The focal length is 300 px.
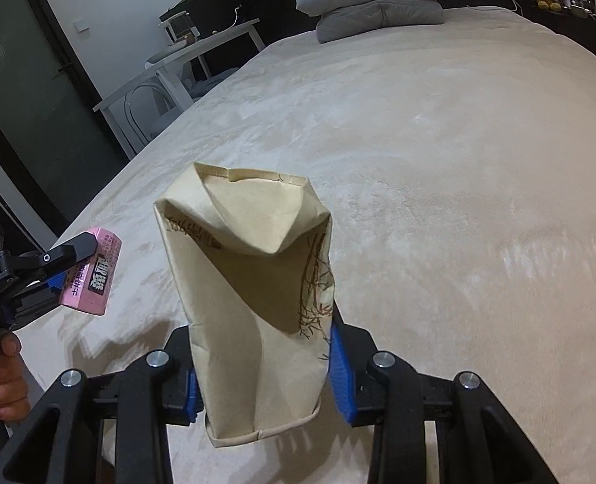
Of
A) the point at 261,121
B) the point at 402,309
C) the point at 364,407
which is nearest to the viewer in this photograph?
the point at 364,407

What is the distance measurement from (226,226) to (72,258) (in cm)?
15.5

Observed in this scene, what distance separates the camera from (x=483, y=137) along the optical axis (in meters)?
0.294

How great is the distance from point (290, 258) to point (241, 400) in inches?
1.93

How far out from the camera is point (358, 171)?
33.0 cm

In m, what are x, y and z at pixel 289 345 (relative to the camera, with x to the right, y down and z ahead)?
(-0.002, 0.035, 0.095)

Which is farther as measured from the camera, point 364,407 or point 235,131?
point 235,131

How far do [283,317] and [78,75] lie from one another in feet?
5.883

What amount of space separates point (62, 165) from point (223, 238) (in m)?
1.589

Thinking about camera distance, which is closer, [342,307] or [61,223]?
[342,307]

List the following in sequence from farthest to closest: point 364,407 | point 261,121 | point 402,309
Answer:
point 261,121 → point 402,309 → point 364,407

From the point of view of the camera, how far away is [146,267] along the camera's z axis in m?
0.342

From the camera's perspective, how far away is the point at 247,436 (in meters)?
0.077

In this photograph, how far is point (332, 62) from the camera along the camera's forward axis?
754 mm

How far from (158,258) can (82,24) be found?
1.772 metres

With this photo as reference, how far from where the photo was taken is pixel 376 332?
19.6 centimetres

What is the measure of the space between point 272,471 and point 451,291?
177 millimetres

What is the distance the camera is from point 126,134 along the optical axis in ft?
4.293

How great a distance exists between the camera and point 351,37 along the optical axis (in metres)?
1.062

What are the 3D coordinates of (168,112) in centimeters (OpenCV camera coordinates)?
(-74.6, -75.9, 149.2)

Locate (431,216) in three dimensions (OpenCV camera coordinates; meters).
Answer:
(0.122, -0.022, 0.249)

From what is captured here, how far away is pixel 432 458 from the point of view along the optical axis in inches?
4.81

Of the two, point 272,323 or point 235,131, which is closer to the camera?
point 272,323
